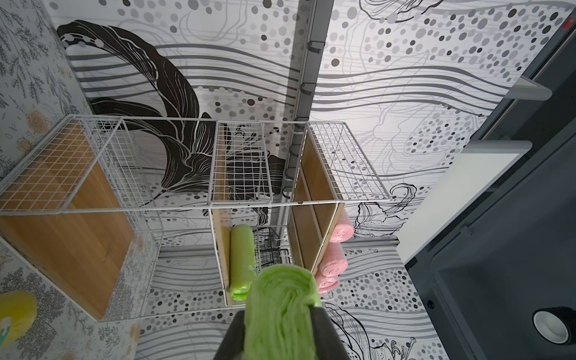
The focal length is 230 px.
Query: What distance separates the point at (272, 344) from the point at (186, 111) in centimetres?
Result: Measured point to point, the point at (272, 344) and the point at (186, 111) are 52.0 cm apart.
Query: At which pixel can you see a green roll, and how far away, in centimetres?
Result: (281, 332), 7.7 cm
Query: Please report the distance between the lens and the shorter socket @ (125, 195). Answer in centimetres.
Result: This image doesn't seem to have a shorter socket in it.
